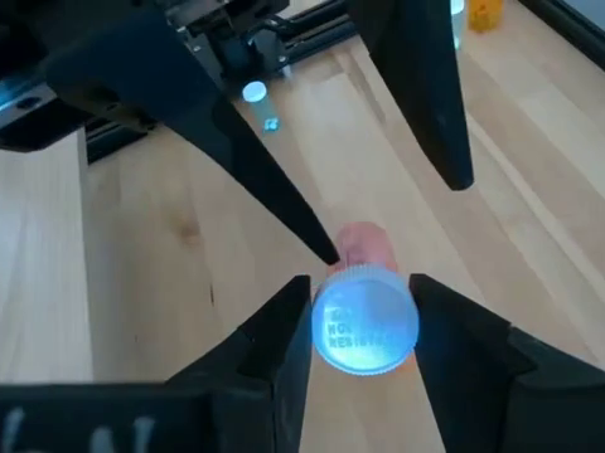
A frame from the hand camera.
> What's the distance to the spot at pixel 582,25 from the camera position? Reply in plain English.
The depth is 17.7 inches.
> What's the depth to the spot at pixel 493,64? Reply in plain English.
Approximately 18.7 inches.
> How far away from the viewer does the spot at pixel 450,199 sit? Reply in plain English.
Depth: 16.0 inches.
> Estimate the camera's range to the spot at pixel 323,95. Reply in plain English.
Estimated at 20.9 inches.
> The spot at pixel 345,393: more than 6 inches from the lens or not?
yep
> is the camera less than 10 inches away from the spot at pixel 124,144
nope
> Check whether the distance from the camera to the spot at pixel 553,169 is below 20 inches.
yep
